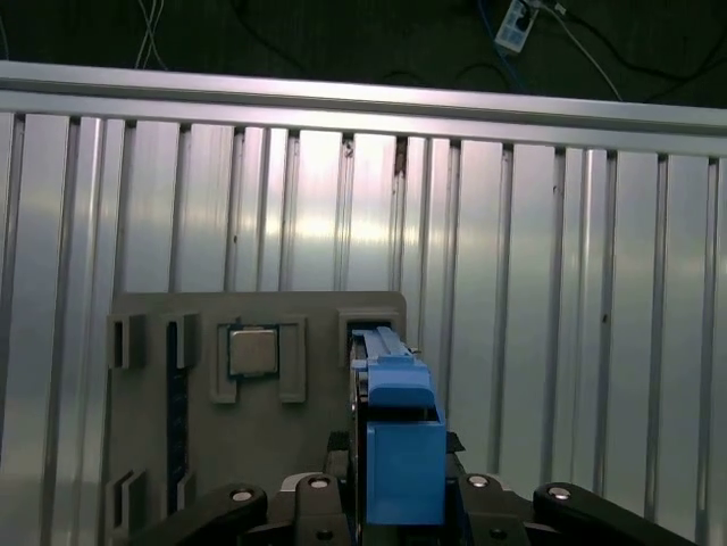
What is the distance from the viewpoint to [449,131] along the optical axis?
336 mm

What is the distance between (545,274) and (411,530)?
26.1 cm

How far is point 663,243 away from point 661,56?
3.951 ft

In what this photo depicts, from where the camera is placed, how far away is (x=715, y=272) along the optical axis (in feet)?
1.115

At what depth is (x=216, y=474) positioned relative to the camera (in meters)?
0.316

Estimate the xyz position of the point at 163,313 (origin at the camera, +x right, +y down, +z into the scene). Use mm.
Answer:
(-139, 25, 315)

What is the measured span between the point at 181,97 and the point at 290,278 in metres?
0.159

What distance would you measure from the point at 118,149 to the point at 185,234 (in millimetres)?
80

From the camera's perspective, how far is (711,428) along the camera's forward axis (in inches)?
13.21

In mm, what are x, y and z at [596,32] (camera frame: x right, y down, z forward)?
(639, -665, 1206)

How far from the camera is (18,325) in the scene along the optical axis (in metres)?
0.322

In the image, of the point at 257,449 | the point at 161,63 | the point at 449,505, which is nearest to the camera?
the point at 449,505

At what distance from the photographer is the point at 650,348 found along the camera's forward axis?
337 millimetres

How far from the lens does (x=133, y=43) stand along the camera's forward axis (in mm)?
1167

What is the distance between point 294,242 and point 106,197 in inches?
5.59

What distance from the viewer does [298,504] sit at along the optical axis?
0.329 feet

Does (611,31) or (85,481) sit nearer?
(85,481)

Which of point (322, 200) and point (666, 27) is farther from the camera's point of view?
point (666, 27)

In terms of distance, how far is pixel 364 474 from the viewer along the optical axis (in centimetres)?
12.2

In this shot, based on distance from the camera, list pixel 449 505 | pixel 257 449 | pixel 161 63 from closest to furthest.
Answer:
pixel 449 505 < pixel 257 449 < pixel 161 63

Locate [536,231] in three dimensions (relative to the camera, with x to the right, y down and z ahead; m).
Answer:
(0.132, -0.035, 0.337)

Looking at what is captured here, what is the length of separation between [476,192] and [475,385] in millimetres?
142

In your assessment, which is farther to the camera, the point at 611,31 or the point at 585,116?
the point at 611,31
